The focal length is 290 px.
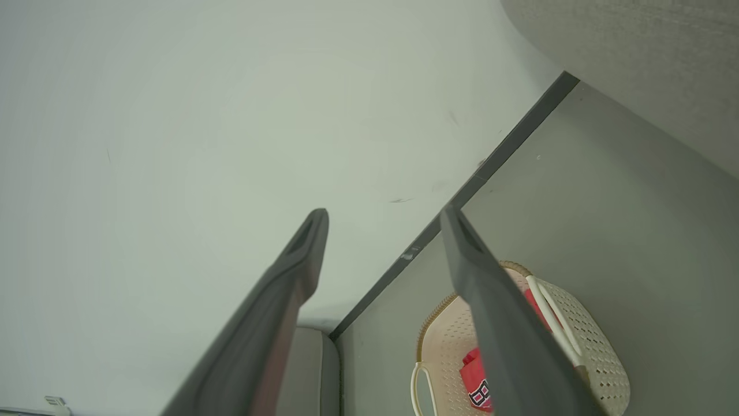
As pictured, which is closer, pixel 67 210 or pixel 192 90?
pixel 192 90

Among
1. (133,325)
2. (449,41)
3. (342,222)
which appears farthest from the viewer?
(133,325)

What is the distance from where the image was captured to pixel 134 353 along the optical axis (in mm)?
1276

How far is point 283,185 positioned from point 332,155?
0.489 ft

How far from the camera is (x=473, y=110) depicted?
59.0 centimetres

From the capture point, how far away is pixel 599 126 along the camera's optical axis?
1.645 ft

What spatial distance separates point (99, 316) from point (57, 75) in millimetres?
979

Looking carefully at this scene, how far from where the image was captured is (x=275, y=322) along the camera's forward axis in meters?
0.069

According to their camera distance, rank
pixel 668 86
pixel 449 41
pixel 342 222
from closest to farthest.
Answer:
pixel 668 86 → pixel 449 41 → pixel 342 222

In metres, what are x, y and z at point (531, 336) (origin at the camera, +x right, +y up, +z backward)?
(0.035, -0.028, -0.061)

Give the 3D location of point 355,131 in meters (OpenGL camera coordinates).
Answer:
(-0.030, 0.159, -0.605)

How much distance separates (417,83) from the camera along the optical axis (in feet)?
1.777

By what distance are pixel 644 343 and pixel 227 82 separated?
757mm

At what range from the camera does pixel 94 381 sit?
117.0 cm

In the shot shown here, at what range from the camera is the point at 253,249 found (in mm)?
851

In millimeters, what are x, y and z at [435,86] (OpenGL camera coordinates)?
(125, 231, -548)

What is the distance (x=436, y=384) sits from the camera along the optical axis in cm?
51.0

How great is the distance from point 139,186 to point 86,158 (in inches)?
4.37

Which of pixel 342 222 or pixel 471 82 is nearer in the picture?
pixel 471 82

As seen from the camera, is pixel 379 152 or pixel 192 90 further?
pixel 379 152

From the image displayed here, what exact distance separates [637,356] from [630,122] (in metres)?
0.357

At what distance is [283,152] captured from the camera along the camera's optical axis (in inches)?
24.72

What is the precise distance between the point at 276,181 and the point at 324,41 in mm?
335
